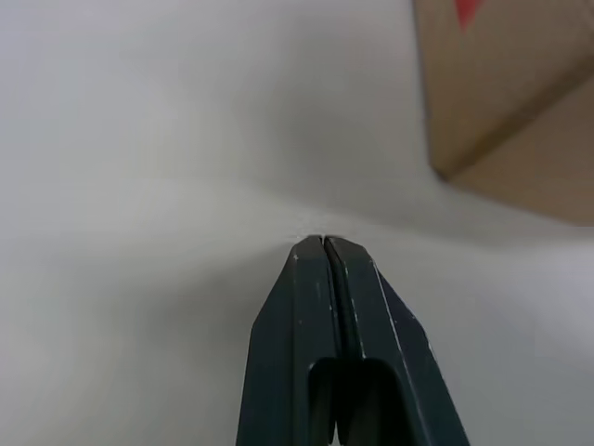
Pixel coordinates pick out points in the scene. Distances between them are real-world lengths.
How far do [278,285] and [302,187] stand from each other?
48mm

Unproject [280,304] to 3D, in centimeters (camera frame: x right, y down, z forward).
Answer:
(-0.3, 1.4, 6.5)

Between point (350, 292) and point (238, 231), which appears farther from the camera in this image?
point (238, 231)

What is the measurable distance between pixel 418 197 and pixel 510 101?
42 mm

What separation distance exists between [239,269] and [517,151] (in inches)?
3.08

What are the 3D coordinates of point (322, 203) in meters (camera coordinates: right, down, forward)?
(0.008, -0.006, 0.111)

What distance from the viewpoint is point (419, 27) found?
15.4 cm

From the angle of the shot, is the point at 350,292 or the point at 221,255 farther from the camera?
the point at 221,255

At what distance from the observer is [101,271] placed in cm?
8.7

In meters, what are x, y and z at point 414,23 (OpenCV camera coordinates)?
(0.052, -0.089, 0.160)

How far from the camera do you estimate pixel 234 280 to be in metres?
0.095

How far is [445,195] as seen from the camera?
0.122 meters

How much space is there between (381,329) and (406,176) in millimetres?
73

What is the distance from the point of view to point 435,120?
127 millimetres

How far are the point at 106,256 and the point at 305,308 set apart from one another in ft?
0.180

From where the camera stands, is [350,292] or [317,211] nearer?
[350,292]

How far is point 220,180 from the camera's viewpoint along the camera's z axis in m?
0.105

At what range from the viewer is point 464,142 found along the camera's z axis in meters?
0.107

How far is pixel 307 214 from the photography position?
0.355 ft

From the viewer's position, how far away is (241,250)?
0.099 m
